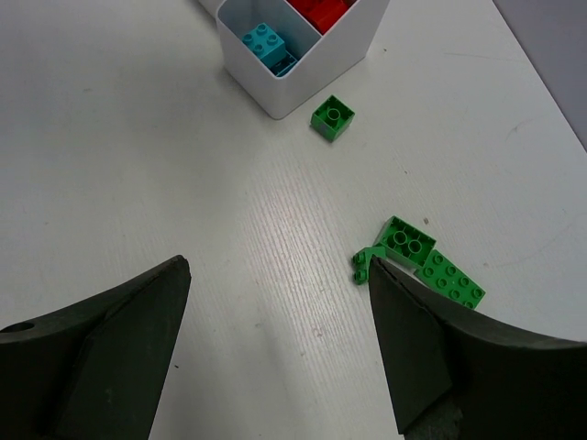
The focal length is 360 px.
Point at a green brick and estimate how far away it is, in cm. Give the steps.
Position in the image: (438, 274)
Opposite edges: (426, 263), (476, 305)
Size in the image = sqrt((476 - 426)^2 + (305 - 263)^2) = 65 px
True size ≈ 6.1 cm
Distance = focal length * true size / size in the image = 360 * 6.1 / 65 = 33.8 cm
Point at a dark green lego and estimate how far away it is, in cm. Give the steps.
Position in the image: (333, 116)
Opposite edges: (318, 132), (345, 105)
Size in the image = sqrt((345 - 318)^2 + (132 - 105)^2) = 38 px
True size ≈ 3.8 cm
Distance = focal length * true size / size in the image = 360 * 3.8 / 38 = 36.0 cm
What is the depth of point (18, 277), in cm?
32.0
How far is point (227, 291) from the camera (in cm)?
33.3
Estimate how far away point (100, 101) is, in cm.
37.0
